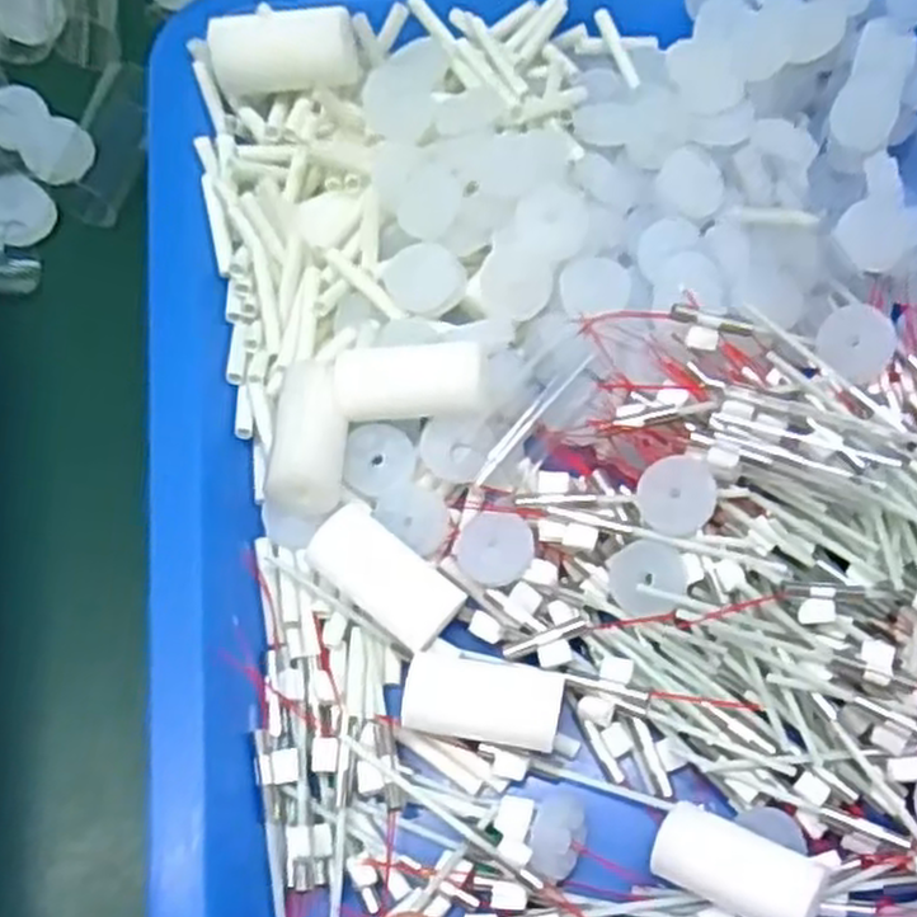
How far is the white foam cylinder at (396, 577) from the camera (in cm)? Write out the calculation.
Edges: (321, 524), (443, 630)
True size ≈ 4.3 cm
Size in pixels = sqrt((443 - 321)^2 + (630 - 524)^2) = 162 px
Focal length ≈ 970 px
Depth = focal length * true size / size in pixels = 970 * 4.3 / 162 = 25.7 cm
